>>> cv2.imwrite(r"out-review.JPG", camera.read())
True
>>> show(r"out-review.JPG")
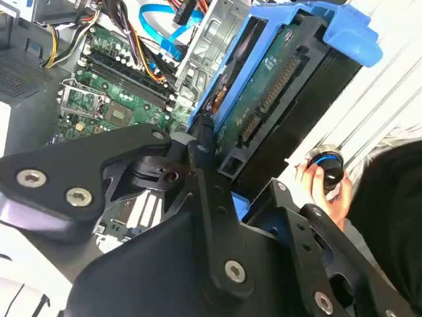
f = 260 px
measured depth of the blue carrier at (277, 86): 0.10 m
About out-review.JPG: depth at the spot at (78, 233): 0.06 m
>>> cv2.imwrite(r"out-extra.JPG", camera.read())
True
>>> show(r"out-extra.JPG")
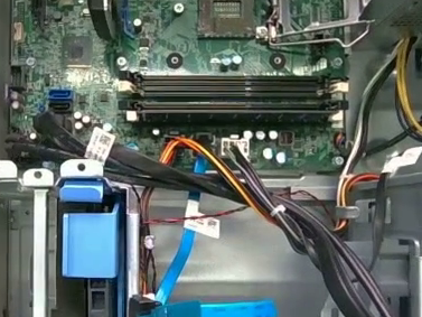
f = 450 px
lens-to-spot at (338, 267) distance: 0.24 m
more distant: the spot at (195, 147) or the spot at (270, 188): the spot at (270, 188)
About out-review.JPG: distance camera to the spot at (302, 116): 0.11 m
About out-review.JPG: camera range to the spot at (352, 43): 0.09 m
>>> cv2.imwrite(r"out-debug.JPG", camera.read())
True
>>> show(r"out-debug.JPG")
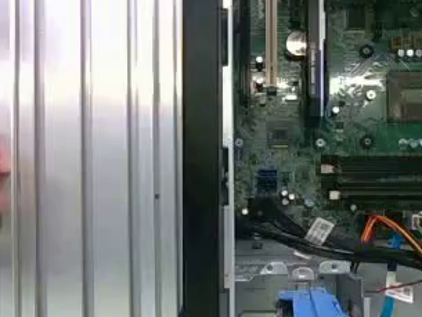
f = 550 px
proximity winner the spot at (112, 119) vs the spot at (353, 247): the spot at (353, 247)
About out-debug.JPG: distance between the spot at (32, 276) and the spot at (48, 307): 0.03 m
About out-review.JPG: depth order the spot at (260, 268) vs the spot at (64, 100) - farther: the spot at (64, 100)
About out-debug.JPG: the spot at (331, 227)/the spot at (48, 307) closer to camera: the spot at (331, 227)
